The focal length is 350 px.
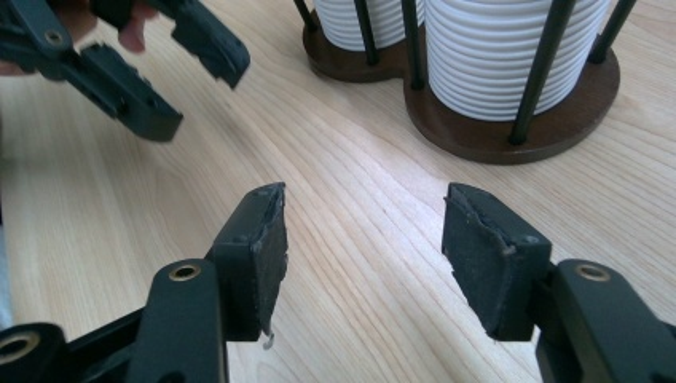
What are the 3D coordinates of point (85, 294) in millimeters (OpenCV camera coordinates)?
(-156, 64, 213)

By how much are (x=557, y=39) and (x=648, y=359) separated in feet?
0.339

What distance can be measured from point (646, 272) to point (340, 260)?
0.425 ft

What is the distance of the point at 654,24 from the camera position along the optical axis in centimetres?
19.3

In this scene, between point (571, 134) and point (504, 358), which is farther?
point (571, 134)

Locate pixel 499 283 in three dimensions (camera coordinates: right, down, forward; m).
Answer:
(0.034, 0.020, 0.073)

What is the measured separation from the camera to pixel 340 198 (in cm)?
19.5

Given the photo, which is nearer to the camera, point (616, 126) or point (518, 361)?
point (518, 361)

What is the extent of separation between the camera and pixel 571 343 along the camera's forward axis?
0.062m

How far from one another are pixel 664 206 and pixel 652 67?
8.2 cm

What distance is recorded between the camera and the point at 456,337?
0.482 ft

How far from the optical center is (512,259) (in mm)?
69

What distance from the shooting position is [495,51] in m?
0.144

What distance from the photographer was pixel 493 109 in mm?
172

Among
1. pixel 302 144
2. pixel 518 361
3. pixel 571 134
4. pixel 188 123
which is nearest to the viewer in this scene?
pixel 518 361

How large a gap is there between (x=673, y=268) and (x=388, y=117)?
5.86 inches

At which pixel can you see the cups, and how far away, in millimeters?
[493,55], 145 millimeters

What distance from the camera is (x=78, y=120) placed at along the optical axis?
30.8 cm
